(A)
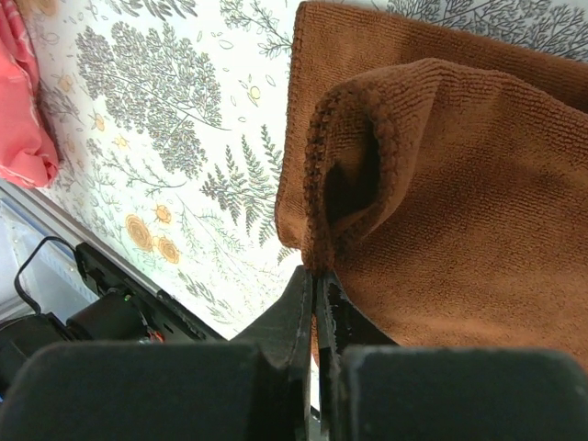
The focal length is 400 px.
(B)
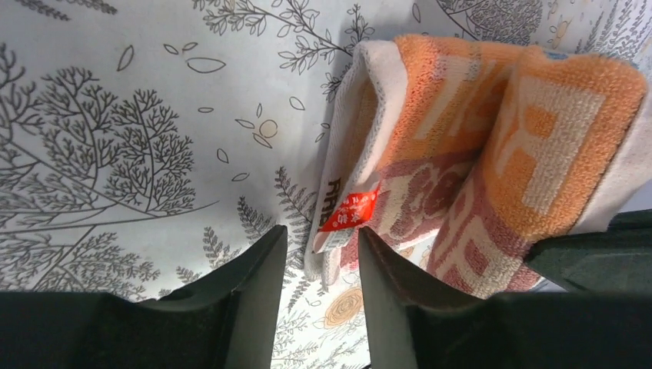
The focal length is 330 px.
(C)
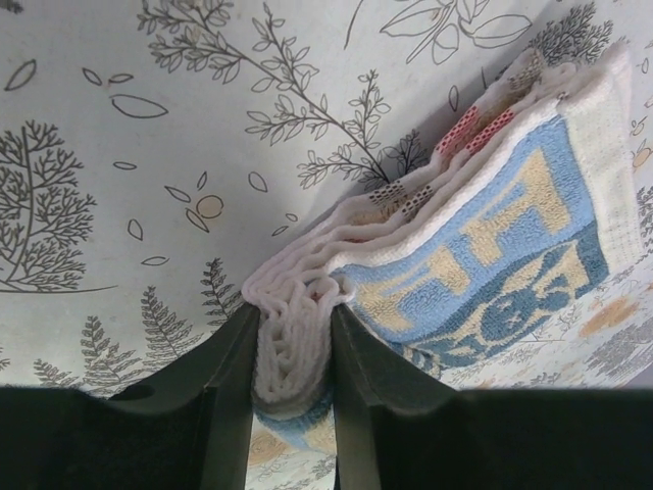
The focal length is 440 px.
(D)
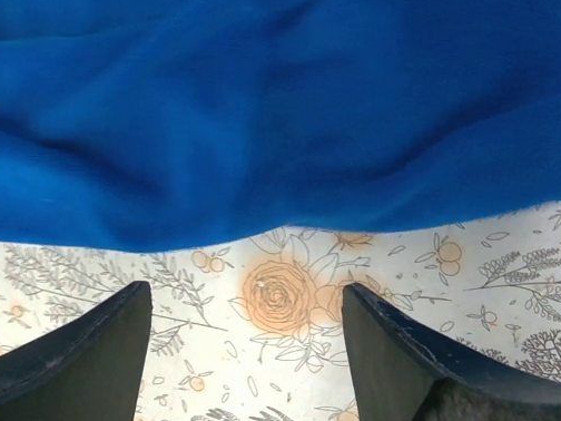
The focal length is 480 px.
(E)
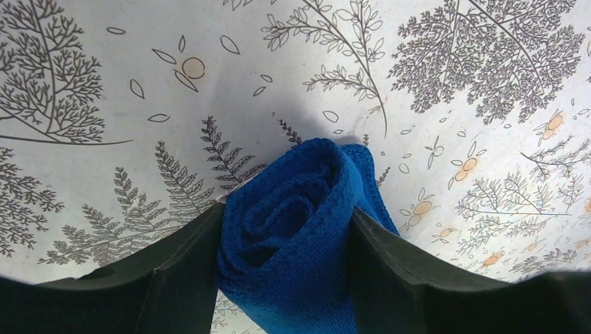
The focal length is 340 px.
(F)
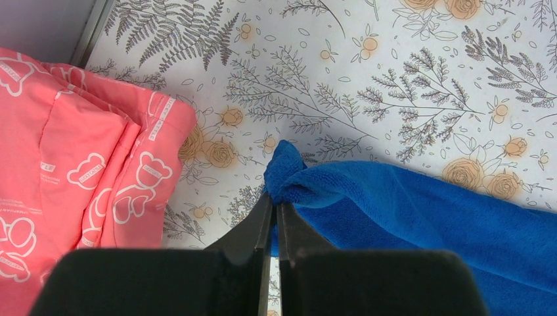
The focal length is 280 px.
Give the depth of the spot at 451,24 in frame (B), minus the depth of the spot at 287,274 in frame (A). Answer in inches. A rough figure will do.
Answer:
-6 in
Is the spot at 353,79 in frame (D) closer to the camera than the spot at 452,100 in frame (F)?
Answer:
Yes
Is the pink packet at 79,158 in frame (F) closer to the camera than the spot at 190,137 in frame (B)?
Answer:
No
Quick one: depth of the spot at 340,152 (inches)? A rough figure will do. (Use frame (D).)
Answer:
About 9 in
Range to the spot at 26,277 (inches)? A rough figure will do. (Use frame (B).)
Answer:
About 4 in
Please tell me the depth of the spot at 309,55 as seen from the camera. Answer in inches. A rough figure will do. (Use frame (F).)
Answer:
About 10 in
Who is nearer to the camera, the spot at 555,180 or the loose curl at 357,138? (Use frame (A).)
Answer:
The loose curl at 357,138
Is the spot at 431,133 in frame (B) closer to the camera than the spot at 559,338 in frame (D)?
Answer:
Yes
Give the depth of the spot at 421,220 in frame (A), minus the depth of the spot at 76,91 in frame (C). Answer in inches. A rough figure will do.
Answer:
3 in
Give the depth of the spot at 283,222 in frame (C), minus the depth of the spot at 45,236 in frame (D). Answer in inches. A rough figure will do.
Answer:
-6 in
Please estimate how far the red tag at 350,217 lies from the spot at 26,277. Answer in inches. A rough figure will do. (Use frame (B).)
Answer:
About 4 in
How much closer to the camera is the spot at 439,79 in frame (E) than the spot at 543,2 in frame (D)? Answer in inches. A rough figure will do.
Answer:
2 in
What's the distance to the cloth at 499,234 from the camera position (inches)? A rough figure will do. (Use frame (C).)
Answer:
About 6 in
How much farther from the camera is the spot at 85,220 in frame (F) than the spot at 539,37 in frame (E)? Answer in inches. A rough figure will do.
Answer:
3 in
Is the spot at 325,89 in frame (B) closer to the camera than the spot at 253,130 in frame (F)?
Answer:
Yes
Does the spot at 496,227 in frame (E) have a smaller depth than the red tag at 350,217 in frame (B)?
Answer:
No
